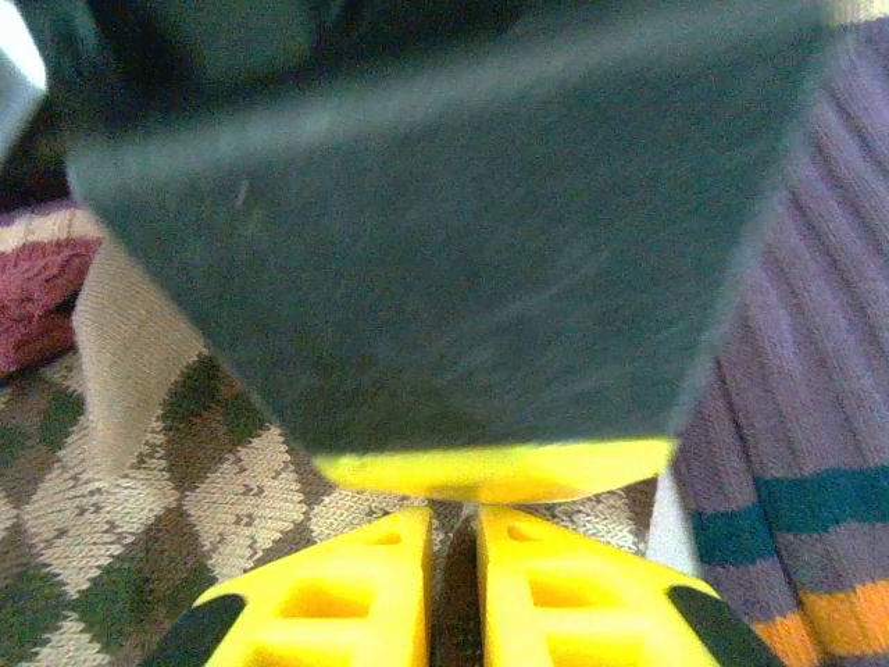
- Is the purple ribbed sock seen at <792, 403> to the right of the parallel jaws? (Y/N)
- Y.
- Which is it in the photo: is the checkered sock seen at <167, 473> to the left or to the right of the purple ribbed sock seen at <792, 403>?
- Left.
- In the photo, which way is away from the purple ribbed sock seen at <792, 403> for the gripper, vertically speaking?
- Down.
